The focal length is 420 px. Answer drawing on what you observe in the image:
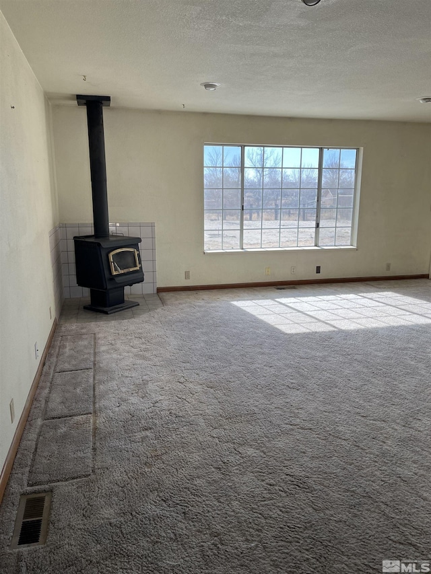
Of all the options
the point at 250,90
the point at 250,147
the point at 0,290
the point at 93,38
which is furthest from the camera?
the point at 250,147

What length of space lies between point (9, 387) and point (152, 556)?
113cm

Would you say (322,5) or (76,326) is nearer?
(322,5)

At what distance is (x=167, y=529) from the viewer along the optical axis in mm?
1703

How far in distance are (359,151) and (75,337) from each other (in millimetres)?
4835

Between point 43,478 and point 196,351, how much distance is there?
1.77 m

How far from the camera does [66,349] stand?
367cm

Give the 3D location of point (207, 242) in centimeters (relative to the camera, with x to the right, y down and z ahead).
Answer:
(-12, -63, 593)

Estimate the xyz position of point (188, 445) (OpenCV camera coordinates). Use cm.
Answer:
(-15, 87, 227)

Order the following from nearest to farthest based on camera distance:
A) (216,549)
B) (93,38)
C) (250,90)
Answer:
(216,549), (93,38), (250,90)

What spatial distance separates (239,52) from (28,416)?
114 inches

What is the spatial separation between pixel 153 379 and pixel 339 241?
4.35 meters

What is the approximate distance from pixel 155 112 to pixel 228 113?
960 mm

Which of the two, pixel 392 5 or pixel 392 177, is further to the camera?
pixel 392 177

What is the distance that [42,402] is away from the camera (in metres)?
2.75

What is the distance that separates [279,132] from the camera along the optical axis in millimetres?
5801

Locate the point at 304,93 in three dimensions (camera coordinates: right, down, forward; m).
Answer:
(0.94, -2.03, 4.38)

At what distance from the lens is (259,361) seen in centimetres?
340

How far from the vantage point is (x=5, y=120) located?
239 centimetres

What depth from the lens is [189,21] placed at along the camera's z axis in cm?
254

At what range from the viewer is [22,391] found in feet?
8.18

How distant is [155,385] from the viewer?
2.99 metres

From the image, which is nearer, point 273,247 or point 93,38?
point 93,38
